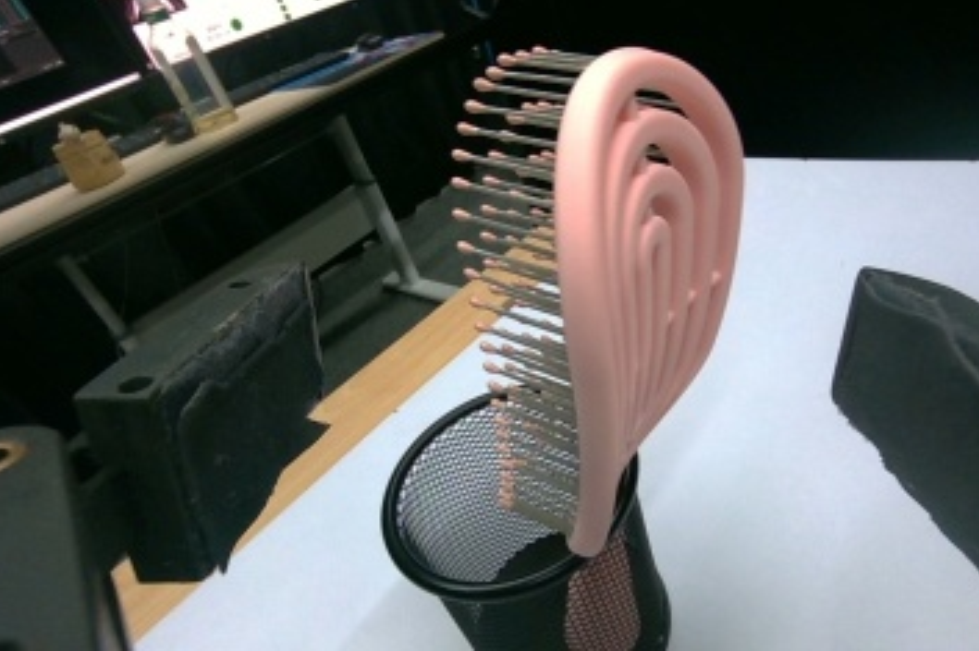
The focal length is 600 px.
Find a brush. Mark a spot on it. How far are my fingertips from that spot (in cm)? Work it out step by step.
Where the fingertips would meet: at (590, 353), depth ≈ 11.2 cm
Brush: at (605, 173), depth ≈ 9.1 cm
Ahead = object depth - fingertip depth = 9.1 - 11.2 = -2.1 cm
Right of the fingertips ≈ 0.0 cm
Down from the fingertips ≈ -2.9 cm
Straight-line distance = √(ahead² + right² + down²) = √((-2.1)² + 0.0² + (-2.9)²) = 3.6 cm
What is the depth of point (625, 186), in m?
0.097
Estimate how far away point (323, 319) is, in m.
1.930
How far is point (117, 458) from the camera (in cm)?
6.5
